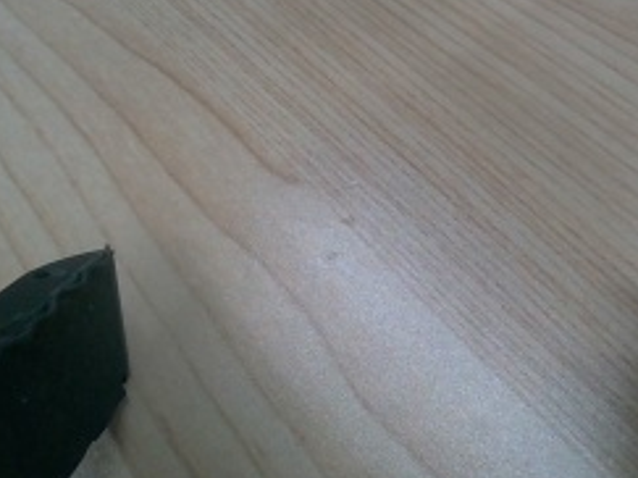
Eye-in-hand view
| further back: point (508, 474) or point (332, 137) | Point (332, 137) |
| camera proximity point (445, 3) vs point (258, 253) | Point (258, 253) |
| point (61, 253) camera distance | 0.11 m |
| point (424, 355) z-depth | 0.09 m |
